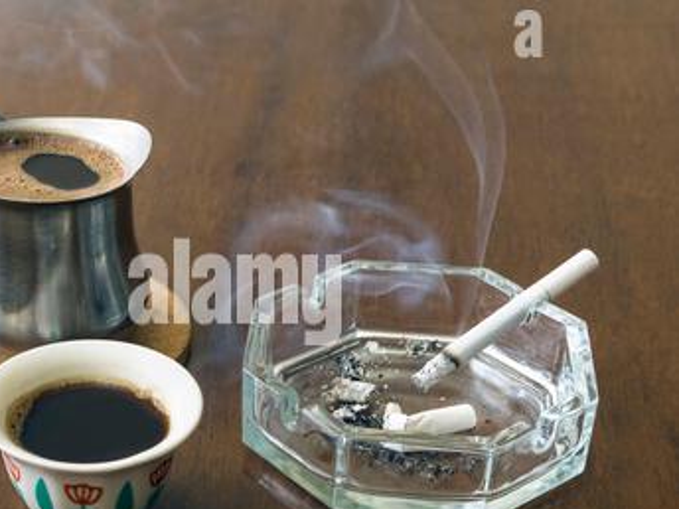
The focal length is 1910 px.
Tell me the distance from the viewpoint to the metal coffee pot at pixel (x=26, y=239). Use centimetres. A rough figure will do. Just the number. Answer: 58
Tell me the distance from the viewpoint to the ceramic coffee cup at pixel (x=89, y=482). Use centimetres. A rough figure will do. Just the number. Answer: 52
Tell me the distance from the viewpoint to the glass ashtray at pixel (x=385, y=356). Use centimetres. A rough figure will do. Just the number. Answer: 64
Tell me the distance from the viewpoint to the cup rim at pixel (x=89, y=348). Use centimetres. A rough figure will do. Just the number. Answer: 57
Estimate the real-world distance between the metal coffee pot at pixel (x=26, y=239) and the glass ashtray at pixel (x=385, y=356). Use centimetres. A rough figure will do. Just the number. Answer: 13
